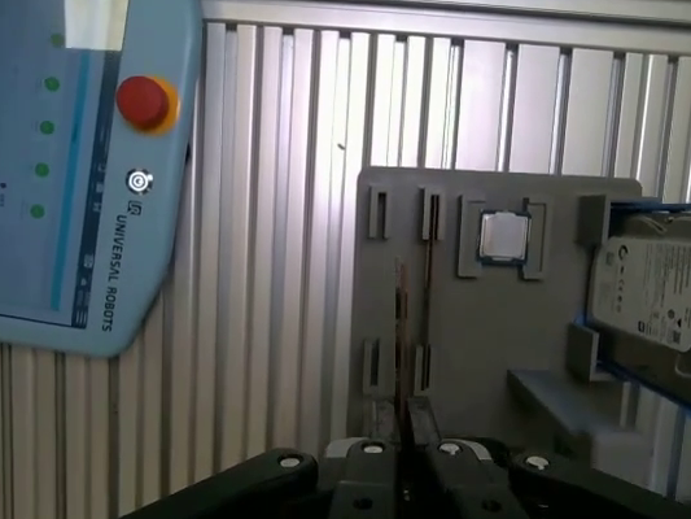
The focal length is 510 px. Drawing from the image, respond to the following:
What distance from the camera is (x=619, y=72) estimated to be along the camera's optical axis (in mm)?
369

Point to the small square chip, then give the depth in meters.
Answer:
[504, 234], 0.356 meters

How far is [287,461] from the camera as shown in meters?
0.105

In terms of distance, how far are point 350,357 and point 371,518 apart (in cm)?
30.0

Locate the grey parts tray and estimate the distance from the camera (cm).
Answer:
(491,330), 37.3 cm

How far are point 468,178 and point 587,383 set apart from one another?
0.179 m

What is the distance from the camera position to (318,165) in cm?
37.1

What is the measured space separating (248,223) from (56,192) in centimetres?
12.7

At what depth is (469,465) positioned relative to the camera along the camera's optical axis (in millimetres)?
101

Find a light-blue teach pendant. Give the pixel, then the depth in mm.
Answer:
[62,149], 343 mm

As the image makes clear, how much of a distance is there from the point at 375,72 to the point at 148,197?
17.9 centimetres

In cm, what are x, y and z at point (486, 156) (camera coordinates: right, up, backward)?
(10.3, 7.5, -36.9)

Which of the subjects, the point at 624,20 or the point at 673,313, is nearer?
the point at 673,313

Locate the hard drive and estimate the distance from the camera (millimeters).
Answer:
(674, 300), 273 millimeters

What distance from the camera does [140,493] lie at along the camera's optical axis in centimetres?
39.1

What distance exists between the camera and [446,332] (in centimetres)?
37.3

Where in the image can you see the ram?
(401, 330)

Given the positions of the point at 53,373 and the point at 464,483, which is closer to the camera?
the point at 464,483

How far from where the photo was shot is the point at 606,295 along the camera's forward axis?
34.2 cm

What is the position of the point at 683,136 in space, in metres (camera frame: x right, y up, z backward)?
(0.249, 0.090, -0.368)

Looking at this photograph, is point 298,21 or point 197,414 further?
point 197,414

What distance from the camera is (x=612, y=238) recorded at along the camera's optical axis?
0.338 meters
